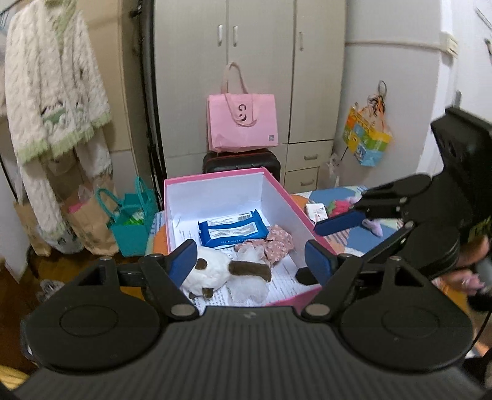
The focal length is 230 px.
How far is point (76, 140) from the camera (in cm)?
68.7
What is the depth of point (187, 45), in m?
0.849
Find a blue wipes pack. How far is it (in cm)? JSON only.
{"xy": [228, 231], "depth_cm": 41.7}
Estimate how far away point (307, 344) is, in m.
0.044
